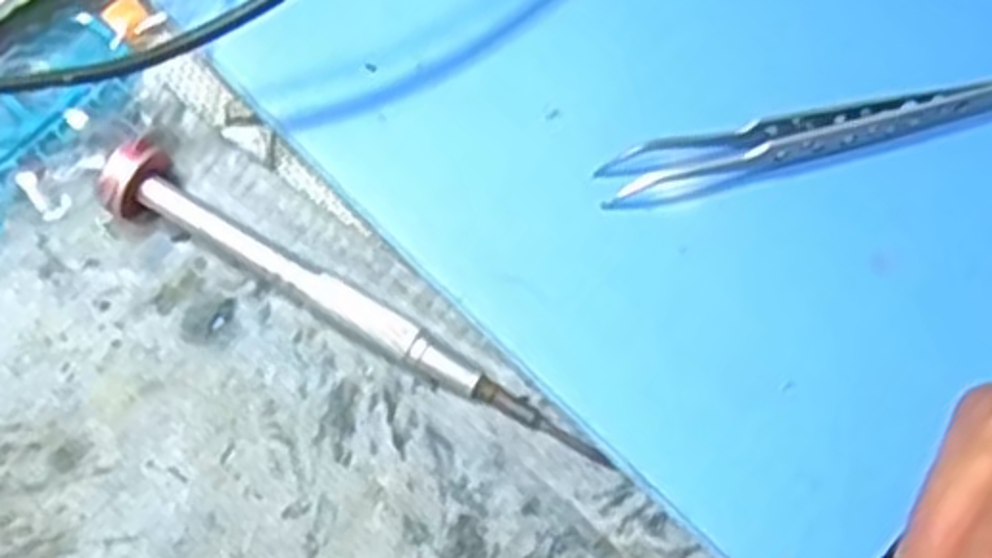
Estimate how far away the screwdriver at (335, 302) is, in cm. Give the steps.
Edge pixels: (135, 139), (609, 469)
Real size across the view ~ 12.2 cm
Size in pixels = sqrt((609 - 135)**2 + (469 - 139)**2) = 578 px
Focal length ~ 1220 px
Distance = focal length * real size / size in pixels = 1220 * 12.2 / 578 = 25.8 cm
